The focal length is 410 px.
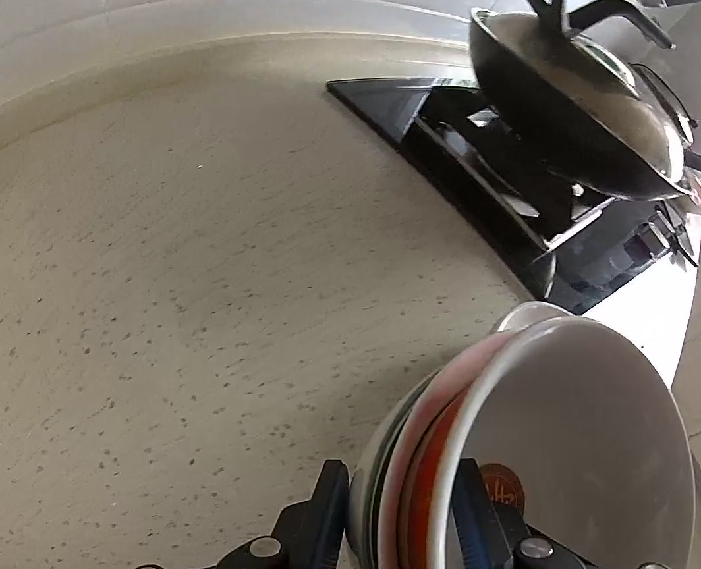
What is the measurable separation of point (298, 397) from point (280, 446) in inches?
1.16

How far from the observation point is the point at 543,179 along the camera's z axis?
349 millimetres

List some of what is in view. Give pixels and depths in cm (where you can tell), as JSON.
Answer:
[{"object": "glass lid", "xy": [576, 101]}, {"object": "black stove", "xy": [470, 175], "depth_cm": 38.4}, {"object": "speckled counter", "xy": [108, 306], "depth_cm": 20.5}]

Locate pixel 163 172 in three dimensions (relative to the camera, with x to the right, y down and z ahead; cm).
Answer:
(-14.0, -8.8, 27.4)

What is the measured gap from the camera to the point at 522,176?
358 mm

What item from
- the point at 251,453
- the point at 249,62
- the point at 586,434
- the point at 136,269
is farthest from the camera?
the point at 249,62

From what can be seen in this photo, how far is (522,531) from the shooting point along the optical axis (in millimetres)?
73

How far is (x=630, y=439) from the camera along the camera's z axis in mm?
125

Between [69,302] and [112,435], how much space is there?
8.5 cm

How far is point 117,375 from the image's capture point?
18.5 cm

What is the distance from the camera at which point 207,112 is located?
13.03 inches

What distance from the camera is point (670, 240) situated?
0.567m

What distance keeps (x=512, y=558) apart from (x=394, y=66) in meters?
0.579

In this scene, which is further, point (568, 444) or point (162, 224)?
point (162, 224)

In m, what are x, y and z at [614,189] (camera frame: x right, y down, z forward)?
(0.230, -0.098, 0.304)

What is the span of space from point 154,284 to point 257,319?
67mm

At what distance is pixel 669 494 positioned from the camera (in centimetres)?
10.8

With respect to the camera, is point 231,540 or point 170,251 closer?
point 231,540
